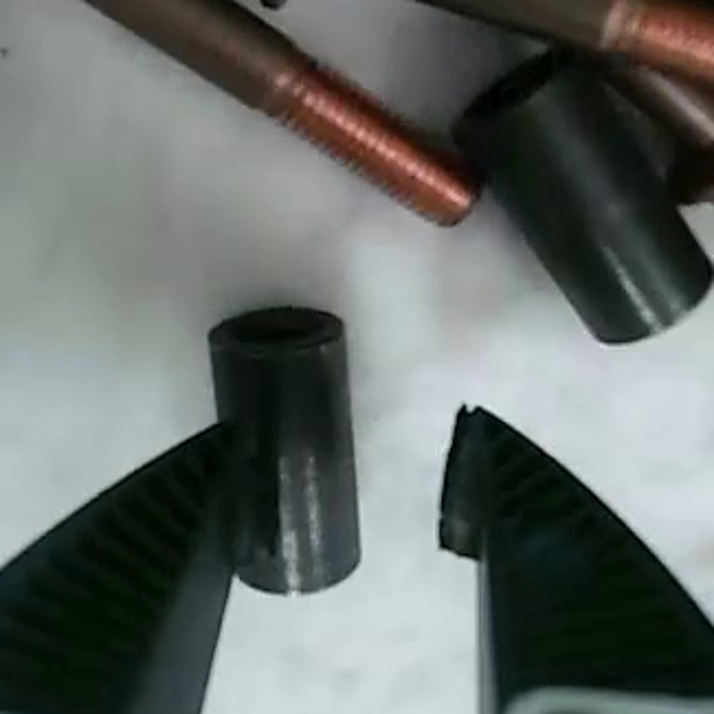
<question>From this vantage point, how far off is the short black sleeve, in inches? Return JSON.</question>
<answer>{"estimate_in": 5.4}</answer>
<question>longest dimension the short black sleeve
Report lengths in inches. Return JSON.</question>
<answer>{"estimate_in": 1.6}</answer>
<question>i wonder if the short black sleeve is wider than 1.1 in
Return JSON.</question>
<answer>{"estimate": false}</answer>
<question>Find the real distance, not the image one, between the short black sleeve near [284, 438] and the copper bolt near [181, 27]. Report lengths in inches. Return JSON.</question>
<answer>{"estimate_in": 2.2}</answer>
<question>Estimate how far from the lens the copper bolt is. Report lengths in inches. Return JSON.</question>
<answer>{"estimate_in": 4.8}</answer>
